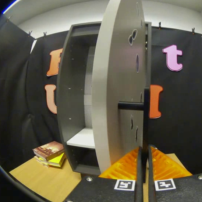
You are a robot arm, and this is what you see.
- I'd like the distance from the camera to the white shelf seen at column 83, row 139. Answer in a sentence.
- Along the camera's viewing axis, the white shelf seen at column 83, row 139 is 553mm out.
- Check whether the distance from the camera to pixel column 73, row 65 is below 300mm. True or false?
- false
- What's the distance to the grey shoe cabinet seen at column 70, row 89 from the camera position? Answer in a sentence.
- The grey shoe cabinet seen at column 70, row 89 has a depth from the camera of 586mm.
- Please report the distance between the lens and pixel column 189, row 142. Answer in a sentence.
- Relative to the camera, pixel column 189, row 142 sits at a depth of 734mm.
- i need the depth for pixel column 178, row 59
Answer in a sentence.
- The distance from the camera to pixel column 178, row 59 comes out to 751mm.
